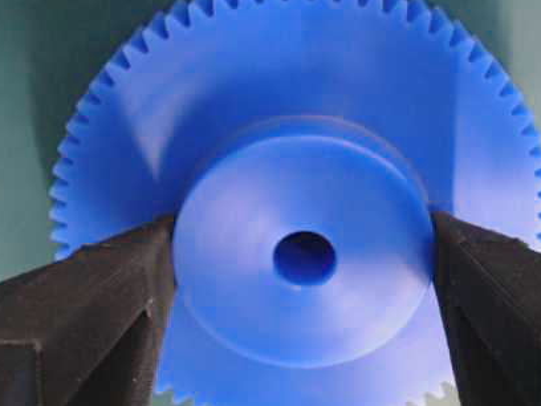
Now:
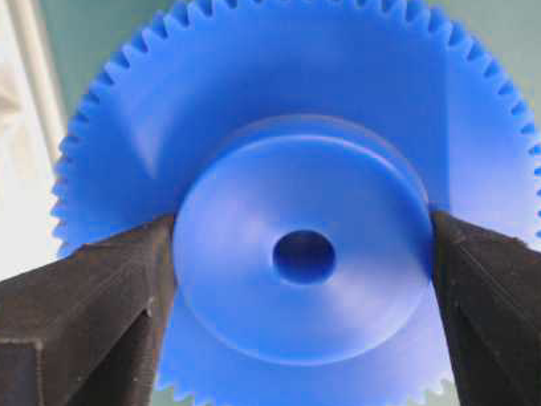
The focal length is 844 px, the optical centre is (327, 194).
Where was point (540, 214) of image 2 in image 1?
moved
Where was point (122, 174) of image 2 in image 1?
moved
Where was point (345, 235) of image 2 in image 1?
moved
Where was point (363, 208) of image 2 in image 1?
moved
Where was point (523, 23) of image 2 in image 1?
out of view
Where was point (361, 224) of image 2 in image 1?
moved
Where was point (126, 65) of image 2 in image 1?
moved
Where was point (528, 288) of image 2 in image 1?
on the gripper
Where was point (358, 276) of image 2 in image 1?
moved
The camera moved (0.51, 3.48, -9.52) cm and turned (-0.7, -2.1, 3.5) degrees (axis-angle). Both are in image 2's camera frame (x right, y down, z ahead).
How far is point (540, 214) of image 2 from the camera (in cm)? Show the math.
Match in image 1: it moved, so can't triangulate
Estimated depth ~ 17.4 cm
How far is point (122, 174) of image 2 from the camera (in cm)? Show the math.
Match in image 1: it moved, so can't triangulate
Estimated depth ~ 16.9 cm
